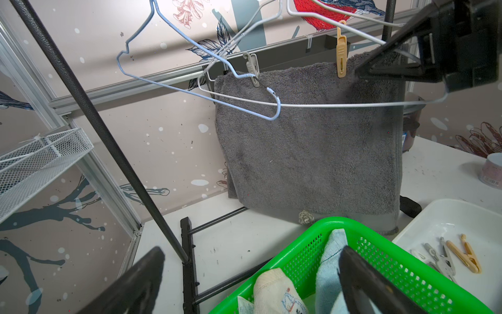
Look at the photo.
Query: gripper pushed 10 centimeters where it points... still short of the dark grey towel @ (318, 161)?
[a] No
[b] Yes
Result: [b]
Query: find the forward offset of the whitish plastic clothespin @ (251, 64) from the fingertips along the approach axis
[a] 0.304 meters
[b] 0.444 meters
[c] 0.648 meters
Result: [a]
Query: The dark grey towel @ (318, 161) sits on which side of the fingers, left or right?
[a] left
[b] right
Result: [b]
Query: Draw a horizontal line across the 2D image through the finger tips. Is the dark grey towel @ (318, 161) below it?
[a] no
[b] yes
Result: [a]
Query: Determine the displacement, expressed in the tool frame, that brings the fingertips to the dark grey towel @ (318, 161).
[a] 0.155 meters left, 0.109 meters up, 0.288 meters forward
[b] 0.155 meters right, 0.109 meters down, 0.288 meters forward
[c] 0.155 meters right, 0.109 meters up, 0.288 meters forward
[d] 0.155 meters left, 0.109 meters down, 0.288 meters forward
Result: [b]
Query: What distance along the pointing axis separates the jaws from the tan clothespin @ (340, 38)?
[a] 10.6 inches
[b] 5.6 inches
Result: [a]
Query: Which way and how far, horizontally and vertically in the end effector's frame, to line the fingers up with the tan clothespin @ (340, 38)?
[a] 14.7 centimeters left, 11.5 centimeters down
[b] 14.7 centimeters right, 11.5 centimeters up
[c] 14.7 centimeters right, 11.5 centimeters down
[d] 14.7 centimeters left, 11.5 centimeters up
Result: [b]
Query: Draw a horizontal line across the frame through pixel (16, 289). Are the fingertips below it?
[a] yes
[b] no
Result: [b]
